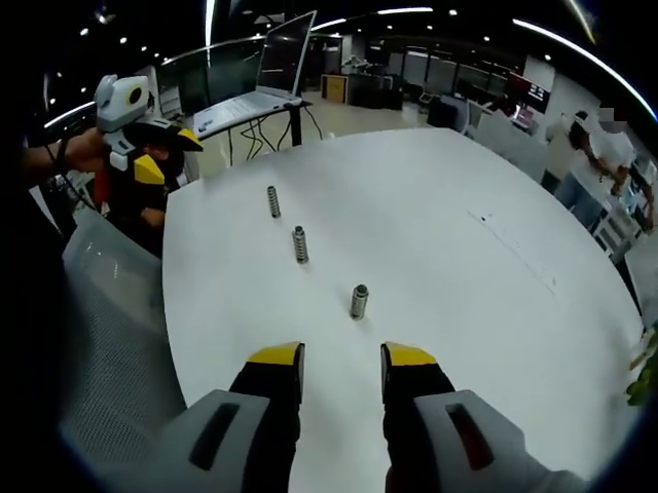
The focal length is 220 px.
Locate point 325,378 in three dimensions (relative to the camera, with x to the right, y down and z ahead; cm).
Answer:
(-1.3, 13.3, 19.9)

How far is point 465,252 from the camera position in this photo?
0.319 m

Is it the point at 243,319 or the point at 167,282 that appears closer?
the point at 243,319

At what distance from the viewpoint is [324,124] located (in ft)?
10.110

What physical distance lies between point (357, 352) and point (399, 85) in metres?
5.536

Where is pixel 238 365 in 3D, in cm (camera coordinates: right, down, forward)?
(-11.1, 12.7, 20.0)

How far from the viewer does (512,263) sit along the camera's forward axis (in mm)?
304

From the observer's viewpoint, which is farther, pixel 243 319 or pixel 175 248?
pixel 175 248

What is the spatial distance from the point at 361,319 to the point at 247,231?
23.0cm

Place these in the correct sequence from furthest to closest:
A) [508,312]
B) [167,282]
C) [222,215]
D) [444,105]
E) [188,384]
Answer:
[444,105] → [222,215] → [167,282] → [508,312] → [188,384]

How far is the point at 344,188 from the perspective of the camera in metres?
0.423

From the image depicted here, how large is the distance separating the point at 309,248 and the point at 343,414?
0.742 ft

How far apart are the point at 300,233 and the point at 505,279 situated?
332 mm

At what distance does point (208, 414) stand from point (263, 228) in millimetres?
321

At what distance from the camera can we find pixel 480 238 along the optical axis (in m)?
0.342

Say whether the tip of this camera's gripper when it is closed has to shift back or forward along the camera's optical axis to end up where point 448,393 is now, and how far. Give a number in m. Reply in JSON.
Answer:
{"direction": "back", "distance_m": 0.069}

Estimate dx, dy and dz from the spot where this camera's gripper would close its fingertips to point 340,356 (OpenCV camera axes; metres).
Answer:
(0.000, 0.052, 0.090)

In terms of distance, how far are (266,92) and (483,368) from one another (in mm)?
797

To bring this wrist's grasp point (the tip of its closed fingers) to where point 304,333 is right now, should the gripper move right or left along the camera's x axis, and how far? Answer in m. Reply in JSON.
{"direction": "left", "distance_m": 0.041}

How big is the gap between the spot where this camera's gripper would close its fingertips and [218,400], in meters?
0.086

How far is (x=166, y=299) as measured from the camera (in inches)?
9.60

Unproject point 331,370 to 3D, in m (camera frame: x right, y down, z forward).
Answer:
(-0.006, 0.125, 0.205)

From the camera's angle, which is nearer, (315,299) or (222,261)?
(315,299)

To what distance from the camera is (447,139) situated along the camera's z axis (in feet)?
2.406

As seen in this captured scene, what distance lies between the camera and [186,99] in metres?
3.500

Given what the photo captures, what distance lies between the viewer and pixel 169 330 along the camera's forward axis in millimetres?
214

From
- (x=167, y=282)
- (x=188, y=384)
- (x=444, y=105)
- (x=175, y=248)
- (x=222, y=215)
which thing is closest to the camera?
(x=188, y=384)
